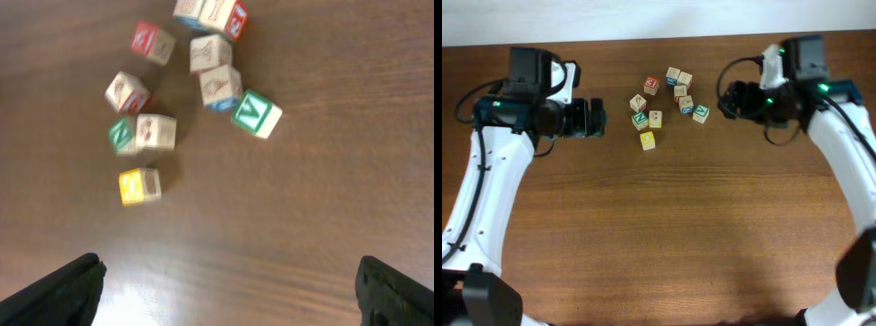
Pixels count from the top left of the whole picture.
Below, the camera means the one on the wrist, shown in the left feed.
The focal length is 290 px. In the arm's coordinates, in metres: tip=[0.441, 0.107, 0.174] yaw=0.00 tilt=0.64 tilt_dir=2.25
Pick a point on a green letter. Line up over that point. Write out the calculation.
Green letter: at (256, 114)
Where the gripper would land: (315, 212)
Gap right in the picture ≈ -0.042 m
Gap up in the picture ≈ 0.083 m
Picture right, in the arm's axes = (cos(yaw), sin(yaw)) = (cos(0.00), sin(0.00)) = (1.000, 0.000)
Picture up, in the arm's axes = (-sin(yaw), cos(yaw)) = (0.000, 1.000)
Move = gap right × picture right + gap up × picture up = -0.042 × (1.000, 0.000) + 0.083 × (0.000, 1.000) = (-0.042, 0.083) m
Goal = tip + move = (0.441, 0.107) + (-0.042, 0.083) = (0.399, 0.190) m
Length of the move = √((-0.042)² + 0.083²) = 0.093 m
Lined up before the move (within 0.02 m)? 0.093 ≥ 0.02, so no
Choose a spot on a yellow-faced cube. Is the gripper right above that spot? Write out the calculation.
Yellow-faced cube: at (139, 185)
Where the gripper would land: (315, 212)
Gap right in the picture ≈ -0.172 m
Gap up in the picture ≈ 0.021 m
Picture right, in the arm's axes = (cos(yaw), sin(yaw)) = (cos(0.00), sin(0.00)) = (1.000, 0.000)
Picture up, in the arm's axes = (-sin(yaw), cos(yaw)) = (0.000, 1.000)
Move = gap right × picture right + gap up × picture up = -0.172 × (1.000, 0.000) + 0.021 × (0.000, 1.000) = (-0.172, 0.021) m
Goal = tip + move = (0.441, 0.107) + (-0.172, 0.021) = (0.269, 0.128) m
Length of the move = √((-0.172)² + 0.021²) = 0.173 m
Lined up (within 0.02 m)? 0.173 ≥ 0.02, so no
